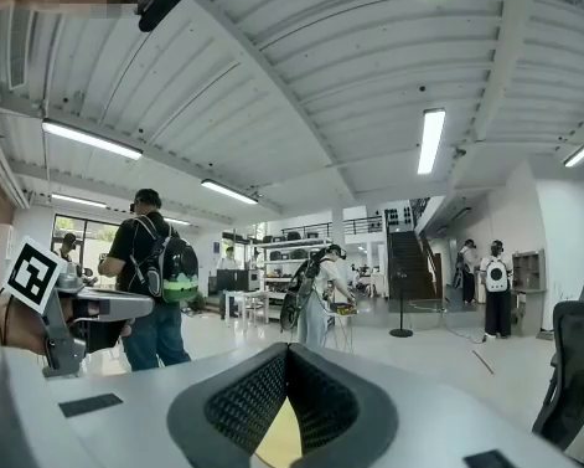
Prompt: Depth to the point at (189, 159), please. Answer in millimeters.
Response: 2705 mm

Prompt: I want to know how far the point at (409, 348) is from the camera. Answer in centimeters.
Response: 220.0 cm

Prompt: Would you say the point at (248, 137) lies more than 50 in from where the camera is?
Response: yep

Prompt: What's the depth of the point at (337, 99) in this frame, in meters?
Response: 1.756 m

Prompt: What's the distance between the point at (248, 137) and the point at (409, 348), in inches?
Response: 147.4 in

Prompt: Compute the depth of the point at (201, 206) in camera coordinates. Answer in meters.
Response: 4.761 m

